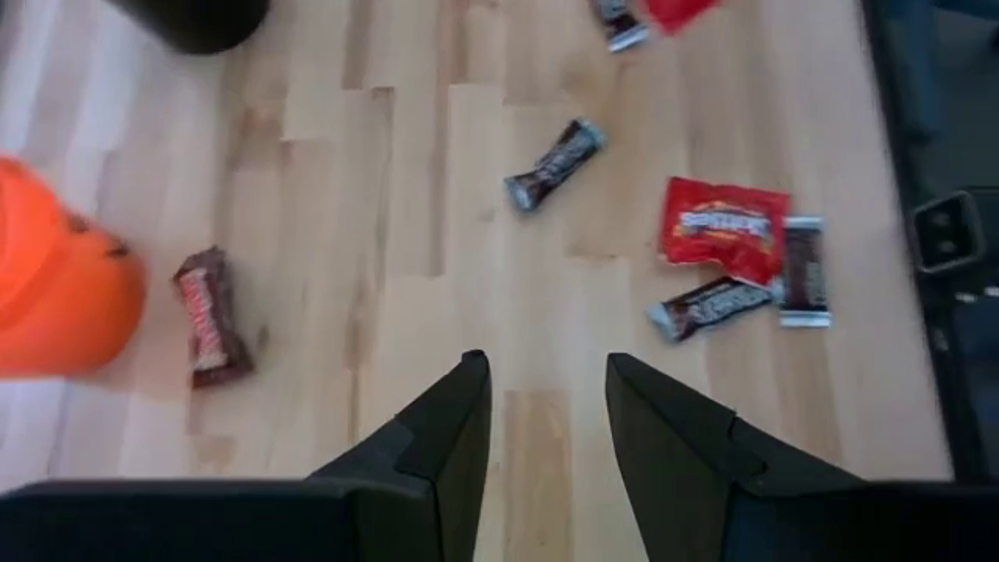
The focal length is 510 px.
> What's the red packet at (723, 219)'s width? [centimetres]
7.9 centimetres
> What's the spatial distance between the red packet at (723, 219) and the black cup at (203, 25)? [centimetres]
41.4 centimetres
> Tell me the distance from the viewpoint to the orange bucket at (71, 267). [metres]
0.294 metres
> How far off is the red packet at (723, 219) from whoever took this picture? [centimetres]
33.9 centimetres
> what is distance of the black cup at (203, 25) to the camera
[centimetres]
38.7 centimetres
